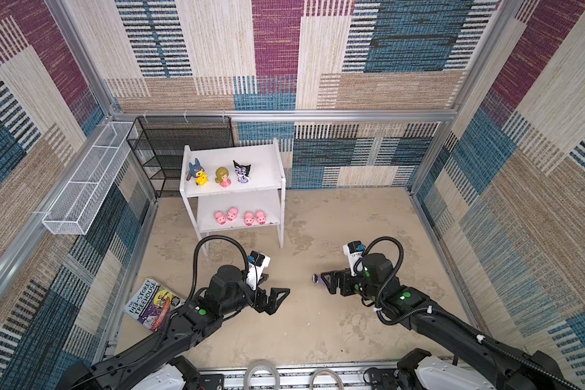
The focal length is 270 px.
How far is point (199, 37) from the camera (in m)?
0.781
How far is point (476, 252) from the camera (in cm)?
89.9
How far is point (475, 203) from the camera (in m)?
0.899
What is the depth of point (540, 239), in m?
0.675
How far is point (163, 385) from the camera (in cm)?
58.3
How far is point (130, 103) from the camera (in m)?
0.935
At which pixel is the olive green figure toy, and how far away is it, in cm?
(221, 173), 75.2 cm
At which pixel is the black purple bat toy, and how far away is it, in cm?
(242, 171), 74.6 cm
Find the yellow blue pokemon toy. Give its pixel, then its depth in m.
(196, 172), 0.750 m
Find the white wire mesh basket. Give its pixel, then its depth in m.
(73, 211), 0.717 m
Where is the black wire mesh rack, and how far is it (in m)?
(160, 142), 1.064 m
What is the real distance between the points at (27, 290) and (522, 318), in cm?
124.9
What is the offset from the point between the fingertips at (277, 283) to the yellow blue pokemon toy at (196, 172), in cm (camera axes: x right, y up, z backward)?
-22.4, 31.5, 2.9
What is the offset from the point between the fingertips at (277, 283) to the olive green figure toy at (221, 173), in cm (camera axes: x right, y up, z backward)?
-15.5, 31.2, 2.7
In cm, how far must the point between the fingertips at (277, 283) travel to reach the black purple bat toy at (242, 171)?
33.1
